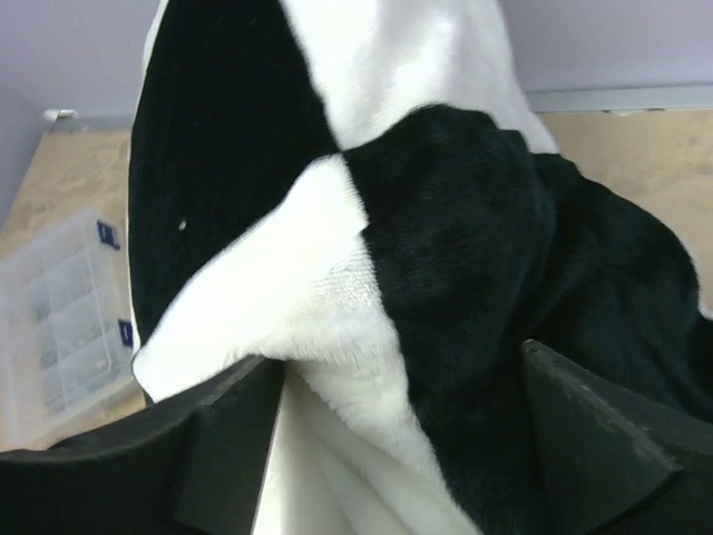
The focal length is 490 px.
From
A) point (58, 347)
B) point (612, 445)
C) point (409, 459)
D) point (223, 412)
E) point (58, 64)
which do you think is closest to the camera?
point (612, 445)

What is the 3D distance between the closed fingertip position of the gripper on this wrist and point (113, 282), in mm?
412

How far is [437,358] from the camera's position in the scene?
12.3 cm

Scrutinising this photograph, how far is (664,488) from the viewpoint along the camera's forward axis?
0.06 metres

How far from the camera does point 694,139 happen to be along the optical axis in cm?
35.7

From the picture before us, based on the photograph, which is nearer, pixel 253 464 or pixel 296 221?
pixel 253 464

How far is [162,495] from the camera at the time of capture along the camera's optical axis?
79 millimetres

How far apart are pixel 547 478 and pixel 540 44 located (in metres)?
0.36

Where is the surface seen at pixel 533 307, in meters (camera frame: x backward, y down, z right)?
(-0.143, 0.012, 0.054)

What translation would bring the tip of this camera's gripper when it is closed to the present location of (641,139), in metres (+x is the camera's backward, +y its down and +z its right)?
(-0.225, -0.133, 0.218)

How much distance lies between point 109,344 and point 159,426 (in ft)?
1.38

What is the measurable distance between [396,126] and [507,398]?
3.43 inches

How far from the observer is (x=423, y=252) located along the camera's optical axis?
126 millimetres

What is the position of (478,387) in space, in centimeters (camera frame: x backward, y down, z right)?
(-12.9, 3.3, 3.3)

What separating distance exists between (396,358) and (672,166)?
0.35 metres

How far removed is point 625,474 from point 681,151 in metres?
0.38

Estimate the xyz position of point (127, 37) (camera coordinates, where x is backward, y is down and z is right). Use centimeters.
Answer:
(-49.5, -22.3, -22.1)

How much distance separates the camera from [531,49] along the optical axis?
0.38m

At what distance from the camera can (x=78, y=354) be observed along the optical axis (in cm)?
47.1

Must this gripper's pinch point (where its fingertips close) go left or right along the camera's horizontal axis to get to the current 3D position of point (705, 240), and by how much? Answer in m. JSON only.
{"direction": "right", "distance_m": 0.243}

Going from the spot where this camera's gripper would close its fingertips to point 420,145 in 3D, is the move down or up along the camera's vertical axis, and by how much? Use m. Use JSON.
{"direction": "up", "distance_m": 0.064}

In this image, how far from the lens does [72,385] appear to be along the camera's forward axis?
0.46 metres

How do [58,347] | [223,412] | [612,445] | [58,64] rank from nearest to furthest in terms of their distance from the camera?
[612,445] → [223,412] → [58,347] → [58,64]

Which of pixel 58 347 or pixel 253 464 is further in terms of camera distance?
pixel 58 347

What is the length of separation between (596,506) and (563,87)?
405 mm

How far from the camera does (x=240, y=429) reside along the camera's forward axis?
0.367 feet

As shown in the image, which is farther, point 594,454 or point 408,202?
point 408,202
